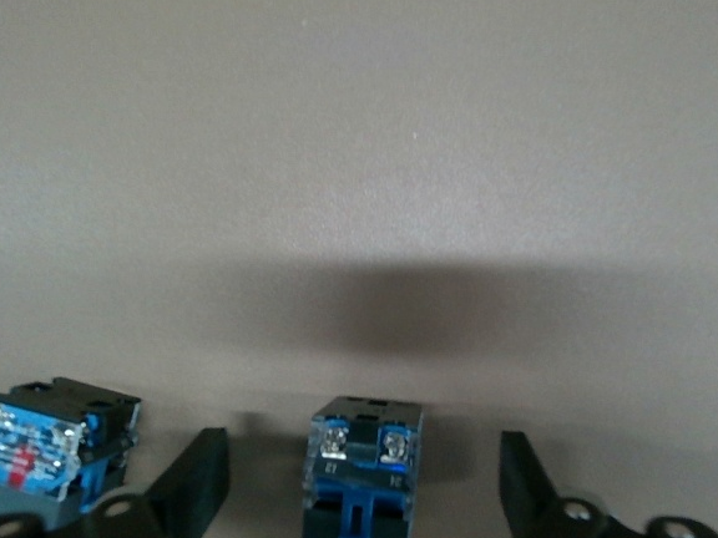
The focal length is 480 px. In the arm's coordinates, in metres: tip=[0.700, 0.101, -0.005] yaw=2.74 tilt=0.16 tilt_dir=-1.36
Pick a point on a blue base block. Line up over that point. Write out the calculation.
Blue base block: at (364, 467)
Where the gripper would land: (369, 445)
Error right in the picture ~ 0.004 m
Error up in the picture ~ 0.005 m (measured parallel to the ground, though from here the point appears below the landing spot)
Picture right, in the arm's axes = (cos(yaw), sin(yaw)) = (cos(2.74), sin(2.74)) = (-0.920, 0.391)
Picture up, in the arm's axes = (-sin(yaw), cos(yaw)) = (-0.391, -0.920)
Move = error right * picture right + error up * picture up = 0.004 * (-0.920, 0.391) + 0.005 * (-0.391, -0.920) = (-0.006, -0.003) m
Target = tip + move = (0.700, 0.101) + (-0.006, -0.003) = (0.694, 0.098) m
Distance to move = sqrt((-0.006)**2 + (-0.003)**2) = 0.007 m
Lined up before moving (within 0.02 m)? 0.007 < 0.02, so yes
